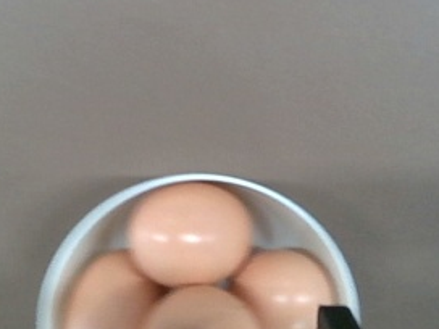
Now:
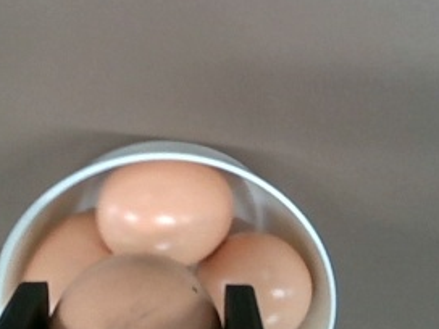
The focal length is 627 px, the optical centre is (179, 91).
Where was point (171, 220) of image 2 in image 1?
[197, 237]
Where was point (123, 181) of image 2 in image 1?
[149, 207]
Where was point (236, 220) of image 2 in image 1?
[255, 243]
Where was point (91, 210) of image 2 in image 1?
[121, 248]
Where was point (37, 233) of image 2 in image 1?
[74, 271]
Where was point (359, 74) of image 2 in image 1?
[348, 100]
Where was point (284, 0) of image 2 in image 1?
[273, 42]
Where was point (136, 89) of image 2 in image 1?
[152, 134]
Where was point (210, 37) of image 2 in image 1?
[213, 81]
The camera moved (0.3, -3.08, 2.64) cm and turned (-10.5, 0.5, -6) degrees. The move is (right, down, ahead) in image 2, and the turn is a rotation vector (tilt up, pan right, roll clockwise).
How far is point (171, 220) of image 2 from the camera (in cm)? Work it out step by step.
Same point in image 1: (197, 237)
Lens distortion: small
Corrected for the turn = (197, 237) rotated by (10.5, -0.5, 6) degrees = (182, 121)
Shift in y = 121 - 220 = -99 px
Pixels from centre = 121 - 91 = 30 px
Depth = (focal length * move down - pixels from centre * move ahead) / shift = (627 * (-3.08) - 30 * 2.64) / (-99) = (-1931.16 - 79.2) / (-99) = -2010.36 / (-99) = 20.3 cm
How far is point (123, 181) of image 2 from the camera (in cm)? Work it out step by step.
Same point in image 1: (149, 207)
Lens distortion: small
Corrected for the turn = (149, 207) rotated by (10.5, -0.5, 6) degrees = (138, 87)
Shift in y = 87 - 181 = -94 px
Pixels from centre = 87 - 91 = -4 px
Depth = (focal length * move down - pixels from centre * move ahead) / shift = (627 * (-3.08) - (-4) * 2.64) / (-94) = (-1931.16 - (-10.56)) / (-94) = -1920.6 / (-94) = 20.4 cm
